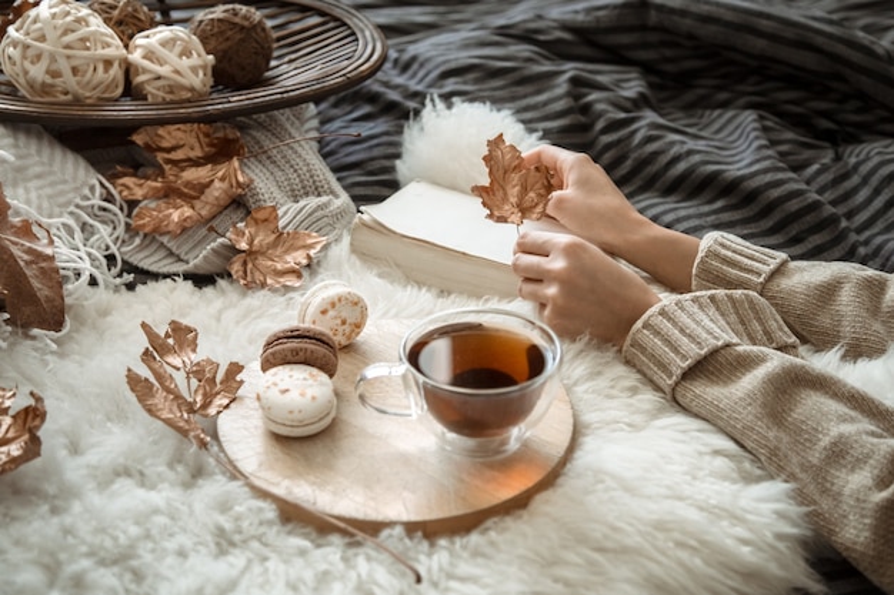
### Depth reading at the round wooden tray at pixel 389,460?
Close to 88.9 cm.

### Give the depth of the open book at pixel 440,240 relative to the camera.
About 109.2 cm from the camera.

### Is the spot at pixel 260,284 nearer to the point the photo was taken from than the clear glass cup at pixel 471,378?
No

### Report the depth value at the spot at pixel 454,430.
It's 88.9 cm away.

